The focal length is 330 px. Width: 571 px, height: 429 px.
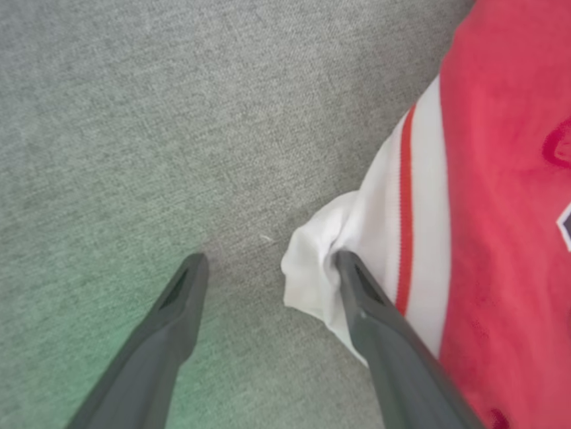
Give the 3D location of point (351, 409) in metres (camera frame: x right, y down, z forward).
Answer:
(0.027, 0.081, 0.136)

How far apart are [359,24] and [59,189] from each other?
0.445ft

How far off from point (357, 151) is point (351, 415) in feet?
0.359

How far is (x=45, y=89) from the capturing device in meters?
0.110

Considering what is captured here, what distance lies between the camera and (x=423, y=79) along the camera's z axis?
0.144 m

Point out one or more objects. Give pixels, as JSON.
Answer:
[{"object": "garment", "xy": [517, 177]}]

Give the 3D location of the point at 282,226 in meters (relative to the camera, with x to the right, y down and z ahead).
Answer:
(-0.002, 0.005, 0.127)

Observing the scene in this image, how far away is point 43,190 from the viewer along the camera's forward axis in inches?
4.28

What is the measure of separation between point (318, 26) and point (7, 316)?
0.525ft

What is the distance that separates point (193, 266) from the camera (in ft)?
0.315

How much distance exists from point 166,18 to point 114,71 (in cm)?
2.9

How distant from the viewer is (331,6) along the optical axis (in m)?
0.136

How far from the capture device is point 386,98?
5.47 inches

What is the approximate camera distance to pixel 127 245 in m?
0.114

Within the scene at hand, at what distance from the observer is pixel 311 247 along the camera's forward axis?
115 mm

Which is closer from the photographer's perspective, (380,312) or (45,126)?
(380,312)
